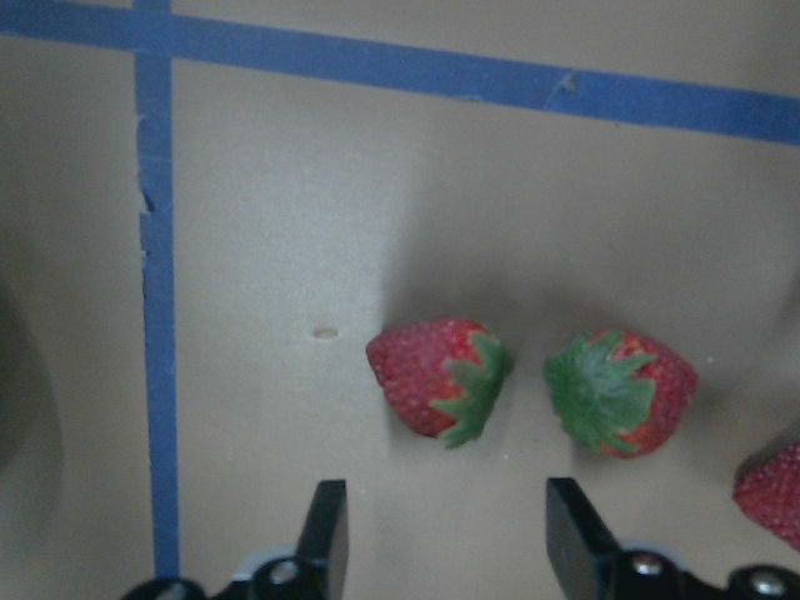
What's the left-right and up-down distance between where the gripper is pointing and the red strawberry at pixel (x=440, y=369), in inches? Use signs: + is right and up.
(-0.1, +1.8)
